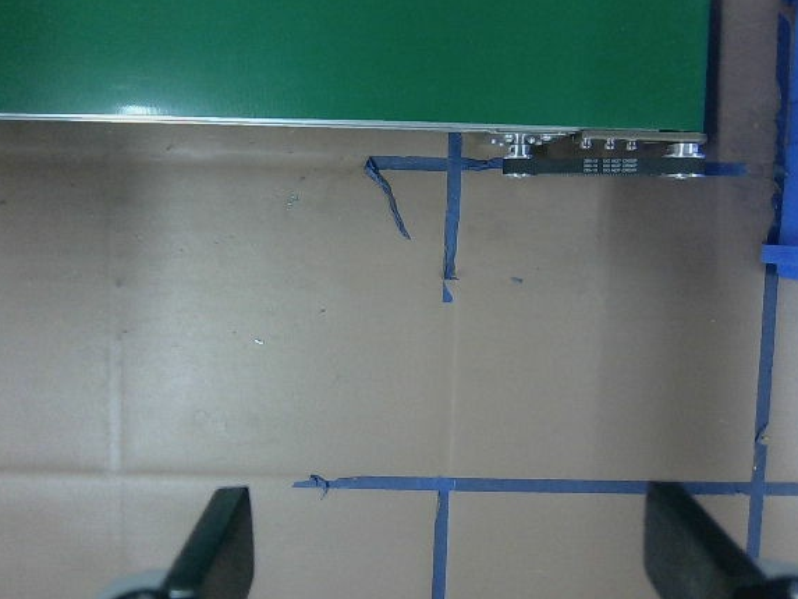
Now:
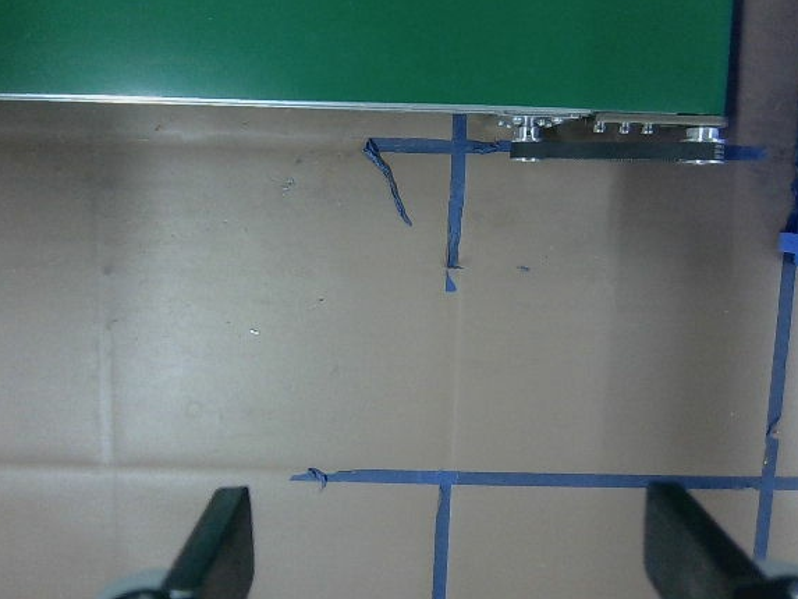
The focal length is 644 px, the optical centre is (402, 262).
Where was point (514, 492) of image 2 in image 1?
[511, 498]
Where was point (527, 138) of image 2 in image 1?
[518, 155]
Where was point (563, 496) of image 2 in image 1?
[558, 502]
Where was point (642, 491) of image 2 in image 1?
[638, 495]
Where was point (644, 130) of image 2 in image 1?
[628, 146]
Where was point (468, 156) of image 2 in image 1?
[463, 173]
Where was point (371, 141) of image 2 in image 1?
[371, 159]
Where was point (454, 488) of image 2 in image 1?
[452, 494]
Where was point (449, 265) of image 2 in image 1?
[446, 276]
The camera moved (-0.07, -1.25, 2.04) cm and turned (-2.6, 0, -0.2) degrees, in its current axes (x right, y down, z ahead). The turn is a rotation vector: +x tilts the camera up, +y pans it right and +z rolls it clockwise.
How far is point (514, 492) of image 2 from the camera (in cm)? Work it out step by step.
Same point in image 1: (511, 498)
Lens distortion: small
Corrected for the turn = (511, 498) rotated by (2.6, 0, 0.2) degrees = (509, 466)
Parallax in y = 466 - 492 = -26 px
Pixels from centre = 466 - 262 = 204 px
Depth = (focal length * move down - pixels from centre * move ahead) / parallax = (644 * (-1.25) - 204 * 2.04) / (-26) = (-805 - 416.16) / (-26) = -1221.16 / (-26) = 47.0 cm
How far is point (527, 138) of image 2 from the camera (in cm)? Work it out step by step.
Same point in image 1: (518, 155)
Lens distortion: small
Corrected for the turn = (518, 155) rotated by (2.6, 0, 0.2) degrees = (519, 125)
Parallax in y = 125 - 138 = -13 px
Pixels from centre = 125 - 262 = -137 px
Depth = (focal length * move down - pixels from centre * move ahead) / parallax = (644 * (-1.25) - (-137) * 2.04) / (-13) = (-805 - (-279.48)) / (-13) = -525.52 / (-13) = 40.4 cm
